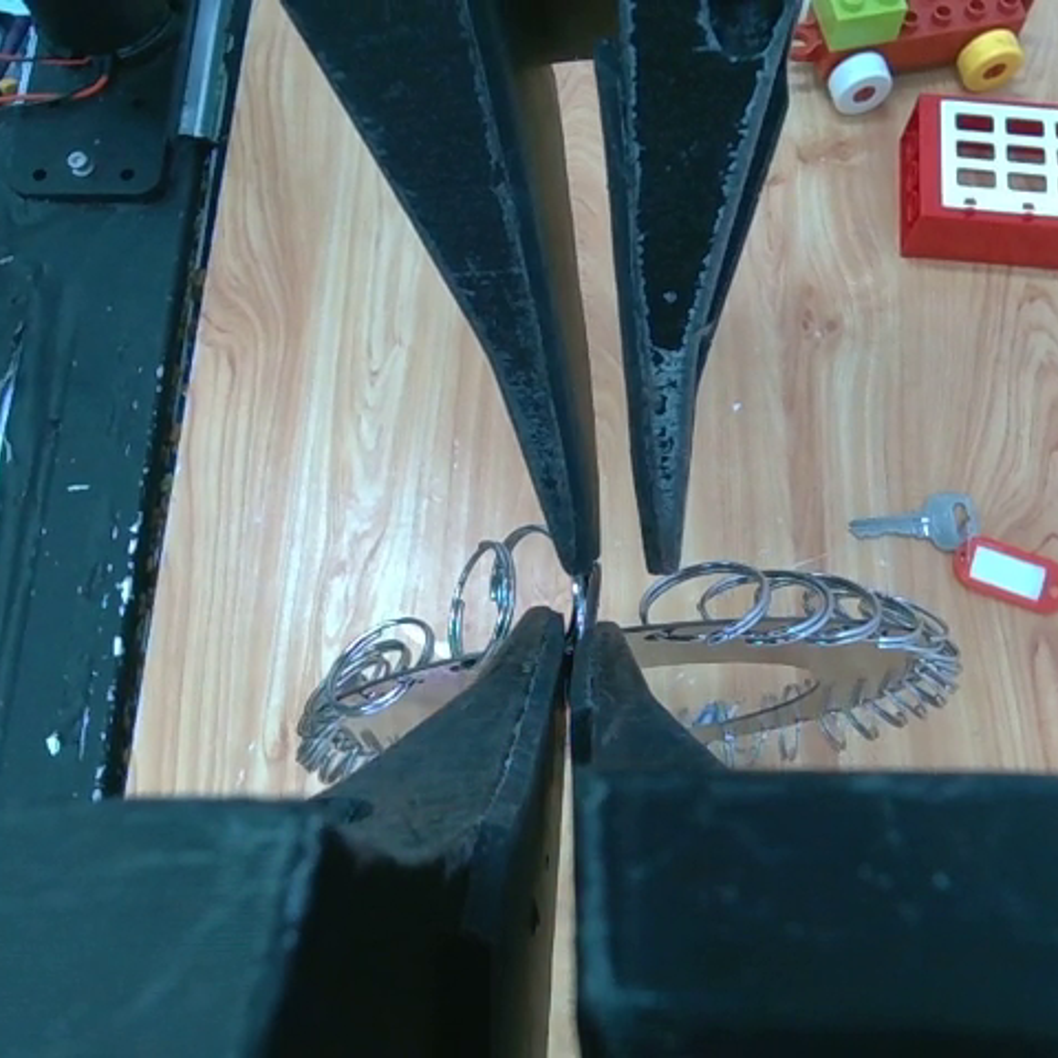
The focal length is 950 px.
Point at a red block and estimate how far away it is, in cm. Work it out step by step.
Location: (1026, 192)
Edges: (1019, 266), (1033, 103)
Apparent size = sqrt((1033 - 1019)**2 + (266 - 103)**2) = 164 px
Real size ~ 7.0 cm
Distance from the camera = focal length * real size / apparent size = 950 * 7.0 / 164 = 40.5 cm
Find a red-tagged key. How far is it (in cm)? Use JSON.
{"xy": [1006, 574], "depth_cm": 38.0}
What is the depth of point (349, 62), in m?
0.090
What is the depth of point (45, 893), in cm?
3.2
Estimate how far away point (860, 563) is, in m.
0.386
